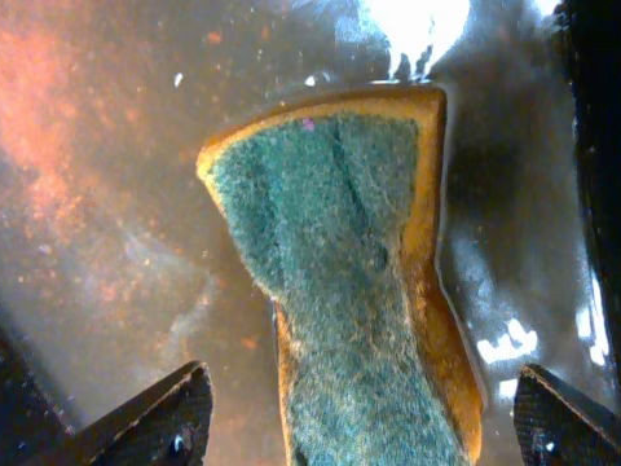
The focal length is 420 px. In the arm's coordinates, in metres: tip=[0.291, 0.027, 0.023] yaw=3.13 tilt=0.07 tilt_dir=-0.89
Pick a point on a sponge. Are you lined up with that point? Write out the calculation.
Sponge: at (338, 259)
Spot straight below the gripper: (360, 383)
Gap right in the picture ≈ -0.005 m
Gap up in the picture ≈ 0.027 m
Picture right, in the arm's axes = (cos(yaw), sin(yaw)) = (cos(3.13), sin(3.13)) = (-1.000, 0.012)
Picture up, in the arm's axes = (-sin(yaw), cos(yaw)) = (-0.012, -1.000)
Move = gap right · picture right + gap up · picture up = -0.005 · (-1.000, 0.012) + 0.027 · (-0.012, -1.000) = (0.005, -0.027) m
Target = tip + move = (0.291, 0.027) + (0.005, -0.027) = (0.296, 0.000) m
Length of the move = √(0.005² + (-0.027)²) = 0.027 m
Lined up (within 0.02 m)? 0.027 ≥ 0.02, so no
